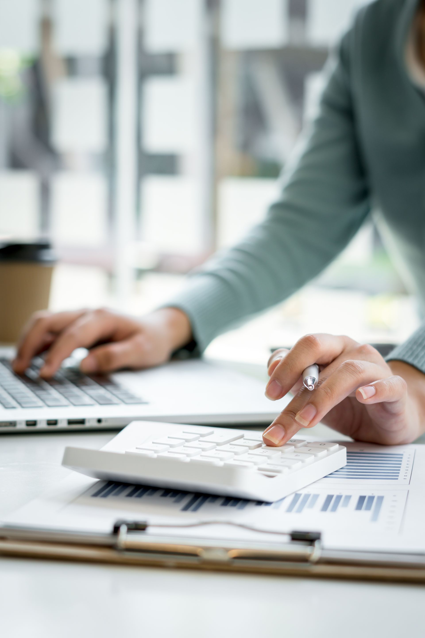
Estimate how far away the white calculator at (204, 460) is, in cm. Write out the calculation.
Opposite edges: (66, 448), (326, 475)
Actual span ≈ 14.8 cm
Apparent span = √((326 − 66)² + (475 − 448)²) = 261 px
Focal length ≈ 1340 px
Depth = focal length × actual span / apparent span = 1340 × 14.8 / 261 = 76.0 cm
